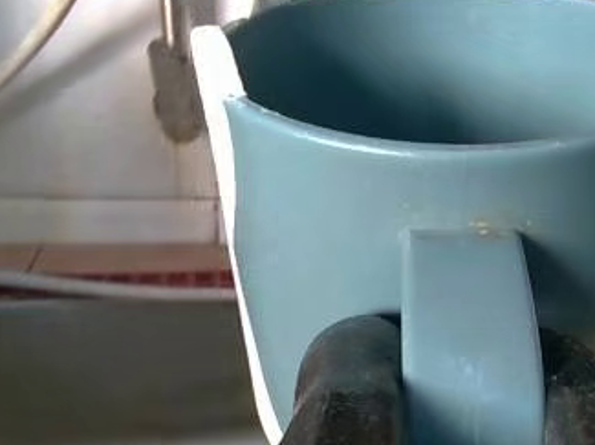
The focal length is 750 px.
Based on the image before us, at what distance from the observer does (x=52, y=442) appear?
54.6 cm

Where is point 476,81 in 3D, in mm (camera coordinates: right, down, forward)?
(40, -32, 165)

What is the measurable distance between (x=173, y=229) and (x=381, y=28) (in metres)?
0.459

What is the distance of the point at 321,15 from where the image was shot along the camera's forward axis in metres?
0.156

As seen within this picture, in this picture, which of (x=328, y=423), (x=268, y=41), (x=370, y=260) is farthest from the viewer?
(x=268, y=41)

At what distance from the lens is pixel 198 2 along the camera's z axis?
0.554m

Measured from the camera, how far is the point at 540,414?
7.0 centimetres

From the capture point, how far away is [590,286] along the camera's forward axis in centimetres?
10.0

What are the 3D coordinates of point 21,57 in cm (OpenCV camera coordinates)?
(-17.7, -10.5, 51.9)

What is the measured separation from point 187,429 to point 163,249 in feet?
0.456

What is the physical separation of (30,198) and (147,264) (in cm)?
10.2

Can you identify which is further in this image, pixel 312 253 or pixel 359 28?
pixel 359 28

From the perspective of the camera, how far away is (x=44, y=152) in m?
0.573

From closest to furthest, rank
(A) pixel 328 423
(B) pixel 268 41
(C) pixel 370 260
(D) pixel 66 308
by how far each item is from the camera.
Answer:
1. (A) pixel 328 423
2. (C) pixel 370 260
3. (B) pixel 268 41
4. (D) pixel 66 308

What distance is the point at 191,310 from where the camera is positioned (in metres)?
0.531

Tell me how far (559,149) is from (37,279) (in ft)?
1.583

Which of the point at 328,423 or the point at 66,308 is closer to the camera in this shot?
the point at 328,423

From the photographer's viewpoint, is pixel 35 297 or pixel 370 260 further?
pixel 35 297

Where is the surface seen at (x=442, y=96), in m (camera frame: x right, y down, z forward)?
(0.033, -0.029, 0.168)

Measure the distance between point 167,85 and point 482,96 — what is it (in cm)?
36.1

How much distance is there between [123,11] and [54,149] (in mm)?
112

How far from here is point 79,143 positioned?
0.574 m

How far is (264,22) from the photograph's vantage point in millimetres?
145
